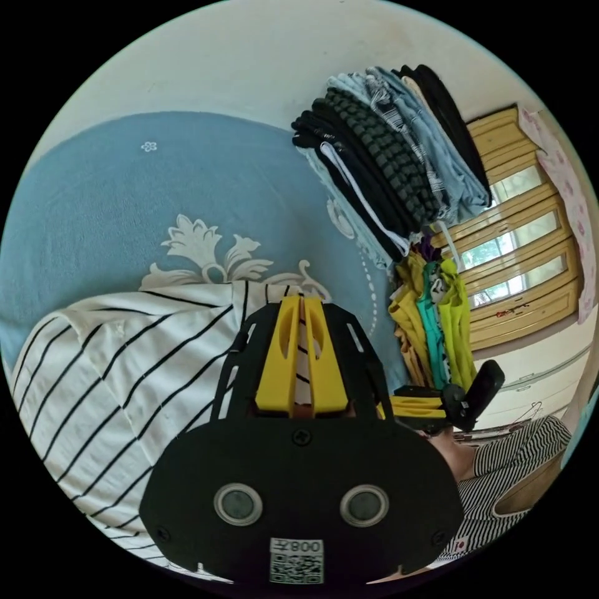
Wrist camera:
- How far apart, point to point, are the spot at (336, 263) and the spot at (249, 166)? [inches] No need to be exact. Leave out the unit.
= 10
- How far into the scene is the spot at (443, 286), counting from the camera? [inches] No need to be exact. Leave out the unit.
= 15
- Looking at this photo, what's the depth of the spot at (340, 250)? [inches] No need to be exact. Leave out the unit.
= 15
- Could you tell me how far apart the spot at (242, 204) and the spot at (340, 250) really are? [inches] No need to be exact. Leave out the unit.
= 9
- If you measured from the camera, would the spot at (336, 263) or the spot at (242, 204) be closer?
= spot at (242, 204)
